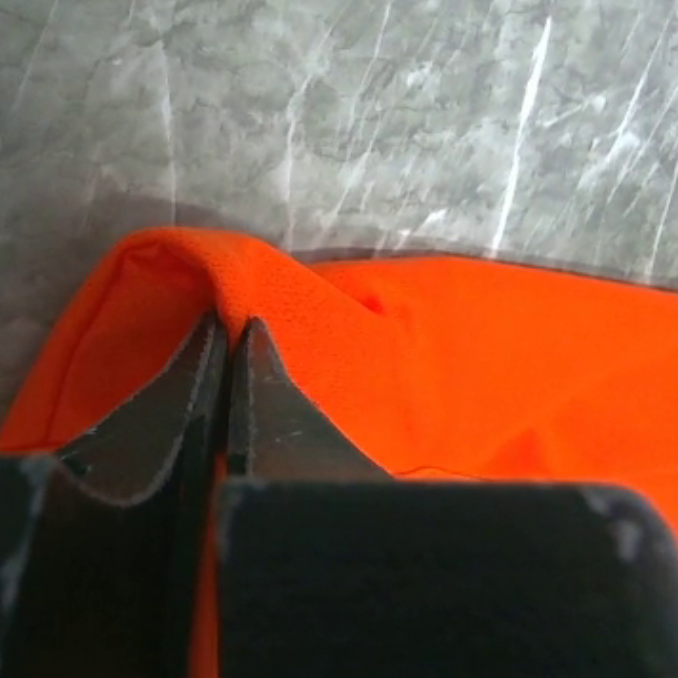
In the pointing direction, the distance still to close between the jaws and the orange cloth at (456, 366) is 4 centimeters.
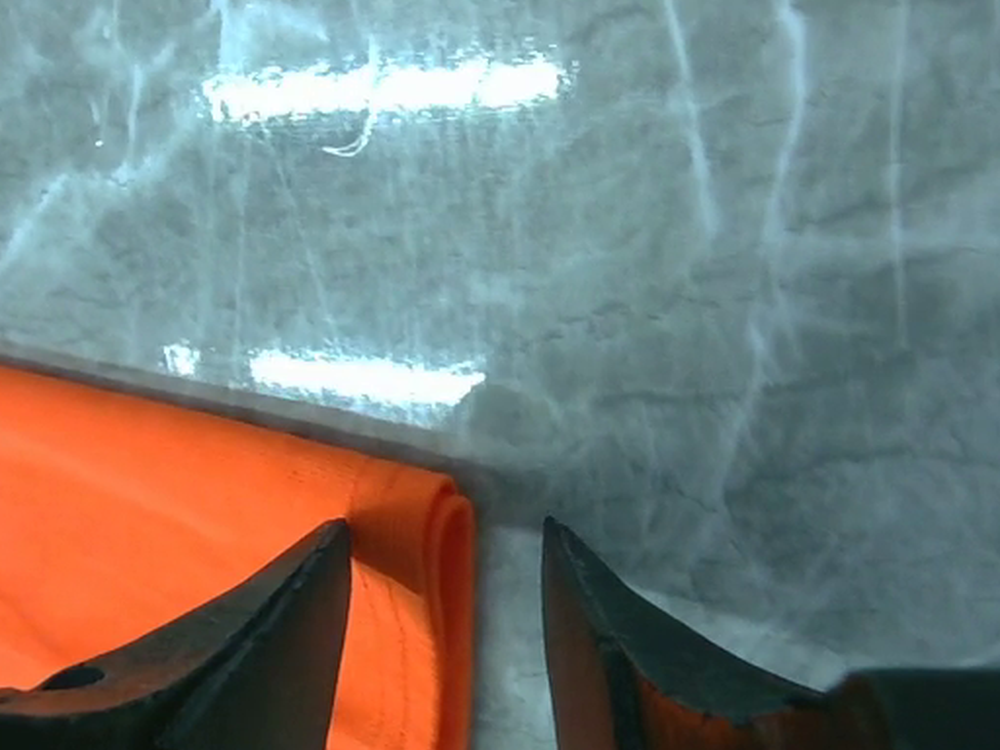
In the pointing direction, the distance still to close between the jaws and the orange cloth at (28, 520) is 4 centimeters.
